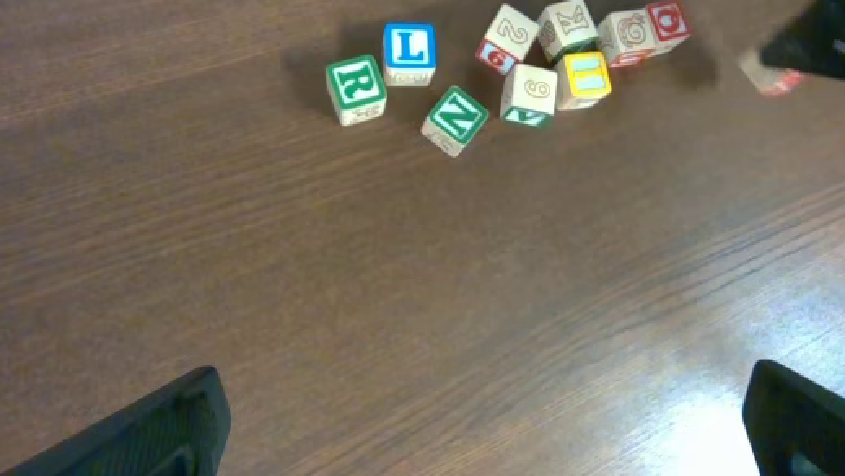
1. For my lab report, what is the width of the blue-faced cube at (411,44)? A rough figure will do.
3 centimetres.
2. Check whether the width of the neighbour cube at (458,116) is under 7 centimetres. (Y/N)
Y.
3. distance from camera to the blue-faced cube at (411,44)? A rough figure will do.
33 centimetres.
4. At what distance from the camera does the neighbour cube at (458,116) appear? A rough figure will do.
33 centimetres.
